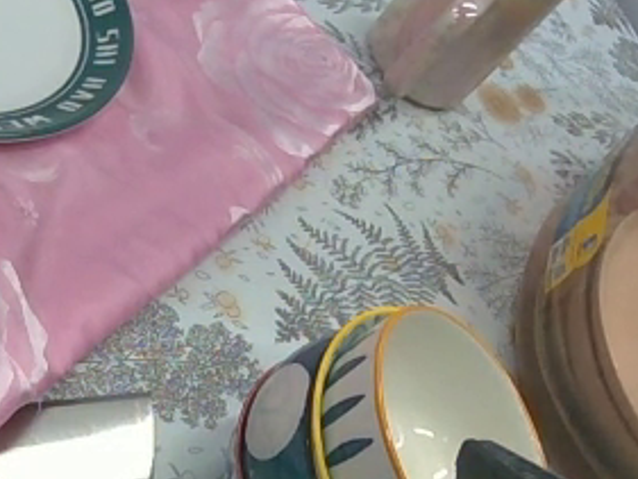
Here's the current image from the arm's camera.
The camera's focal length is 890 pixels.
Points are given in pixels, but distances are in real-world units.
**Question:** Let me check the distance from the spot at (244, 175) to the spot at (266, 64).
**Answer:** Straight line: 104 mm.

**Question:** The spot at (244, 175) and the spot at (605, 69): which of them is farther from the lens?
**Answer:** the spot at (605, 69)

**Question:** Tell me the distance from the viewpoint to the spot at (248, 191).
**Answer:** 495 mm.

